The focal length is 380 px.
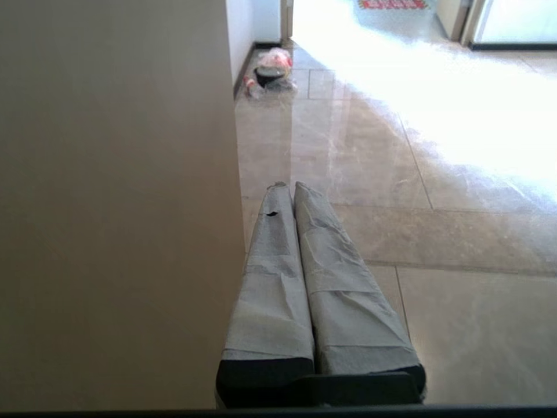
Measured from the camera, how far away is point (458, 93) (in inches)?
74.68

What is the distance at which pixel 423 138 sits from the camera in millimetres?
1546

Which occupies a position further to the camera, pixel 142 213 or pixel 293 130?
pixel 293 130

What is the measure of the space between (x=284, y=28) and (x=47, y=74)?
2528 millimetres

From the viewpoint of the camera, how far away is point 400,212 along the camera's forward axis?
3.897 feet

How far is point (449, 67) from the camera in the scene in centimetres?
218.9

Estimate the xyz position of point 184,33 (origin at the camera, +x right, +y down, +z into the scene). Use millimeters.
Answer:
(-109, -203, 436)

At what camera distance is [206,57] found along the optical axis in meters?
0.54

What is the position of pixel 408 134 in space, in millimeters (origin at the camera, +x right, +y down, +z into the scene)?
(524, -303, 1572)

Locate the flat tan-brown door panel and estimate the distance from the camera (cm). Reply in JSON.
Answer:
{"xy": [60, 204], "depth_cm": 21.4}

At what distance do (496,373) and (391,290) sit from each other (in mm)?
271

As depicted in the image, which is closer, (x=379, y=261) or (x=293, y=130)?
(x=379, y=261)

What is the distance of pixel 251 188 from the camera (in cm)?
128.0

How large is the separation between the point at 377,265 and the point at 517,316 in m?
0.33

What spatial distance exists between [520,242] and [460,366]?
474mm

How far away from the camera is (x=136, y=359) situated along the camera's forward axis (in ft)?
1.09

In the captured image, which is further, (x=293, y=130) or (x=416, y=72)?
(x=416, y=72)

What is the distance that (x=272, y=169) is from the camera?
4.499ft
